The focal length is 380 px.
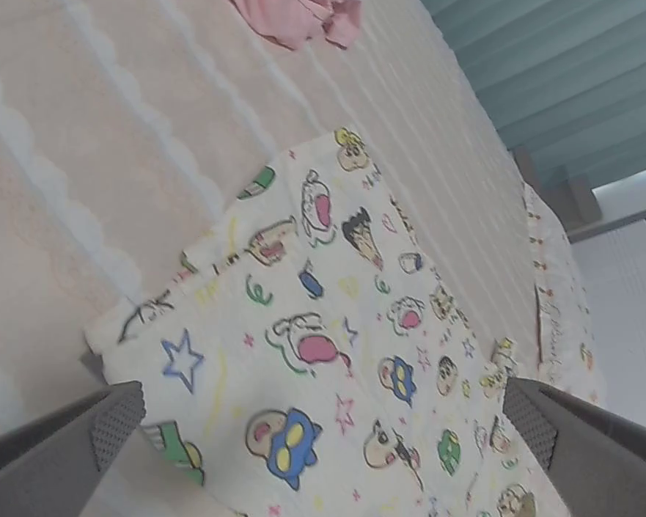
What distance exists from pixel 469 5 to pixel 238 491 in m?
1.62

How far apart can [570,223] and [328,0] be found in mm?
1512

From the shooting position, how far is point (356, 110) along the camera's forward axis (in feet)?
1.36

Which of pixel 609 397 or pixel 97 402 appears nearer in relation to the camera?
pixel 97 402

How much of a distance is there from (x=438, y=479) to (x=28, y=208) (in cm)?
39.6

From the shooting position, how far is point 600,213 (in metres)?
1.42

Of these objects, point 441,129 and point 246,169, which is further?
point 441,129

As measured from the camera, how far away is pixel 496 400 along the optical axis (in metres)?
0.49

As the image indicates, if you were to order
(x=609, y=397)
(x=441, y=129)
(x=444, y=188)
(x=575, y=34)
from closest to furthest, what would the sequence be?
1. (x=444, y=188)
2. (x=441, y=129)
3. (x=609, y=397)
4. (x=575, y=34)

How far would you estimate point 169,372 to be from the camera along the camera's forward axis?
156 millimetres

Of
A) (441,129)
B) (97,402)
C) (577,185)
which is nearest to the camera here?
(97,402)

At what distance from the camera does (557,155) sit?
154.6 centimetres

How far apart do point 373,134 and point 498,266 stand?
42.0cm

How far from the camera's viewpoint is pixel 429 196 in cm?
51.0

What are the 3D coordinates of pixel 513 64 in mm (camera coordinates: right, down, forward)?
(789, -771, 1325)

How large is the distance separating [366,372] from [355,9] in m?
0.41

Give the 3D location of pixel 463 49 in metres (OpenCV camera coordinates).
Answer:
(0.581, -0.836, 1.345)

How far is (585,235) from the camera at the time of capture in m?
1.39

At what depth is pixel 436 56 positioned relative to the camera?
0.90 meters

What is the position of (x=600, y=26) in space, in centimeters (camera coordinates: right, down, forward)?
(109.1, -86.0, 109.0)

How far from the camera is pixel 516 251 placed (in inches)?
33.97

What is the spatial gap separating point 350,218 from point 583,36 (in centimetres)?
151.8

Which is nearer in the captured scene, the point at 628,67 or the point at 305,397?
the point at 305,397
